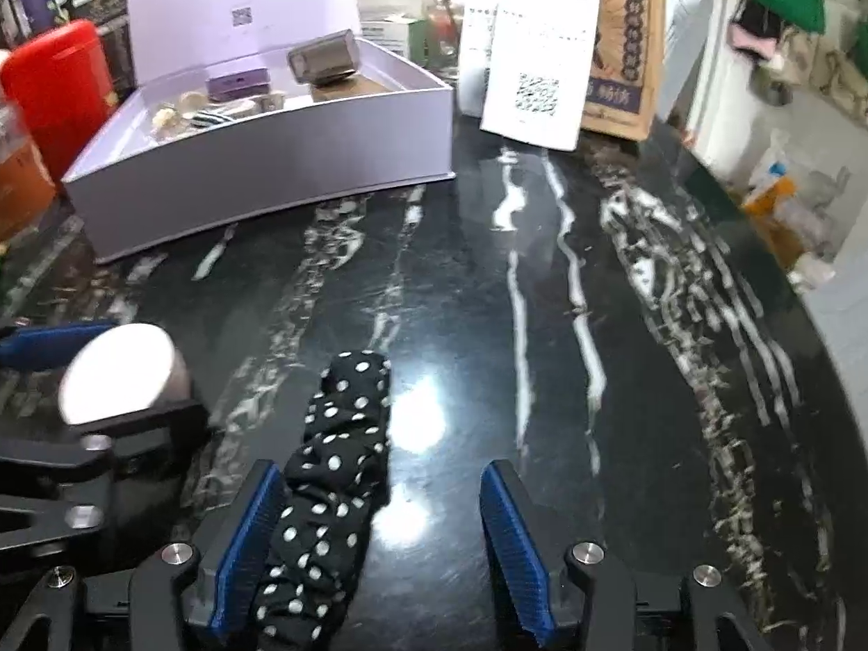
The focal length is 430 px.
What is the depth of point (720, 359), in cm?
14.8
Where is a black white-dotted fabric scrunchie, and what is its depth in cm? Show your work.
Location: (335, 475)
Edges: (288, 499), (368, 524)
Size in the image = √((368 - 288)² + (524 - 499)²) = 84 px
Real size ≈ 2.3 cm
Distance = focal length × real size / size in the image = 430 × 2.3 / 84 = 11.8 cm
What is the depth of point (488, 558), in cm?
11.1
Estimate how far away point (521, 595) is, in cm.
7.4
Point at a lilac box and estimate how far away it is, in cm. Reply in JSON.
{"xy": [208, 17], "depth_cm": 28.4}
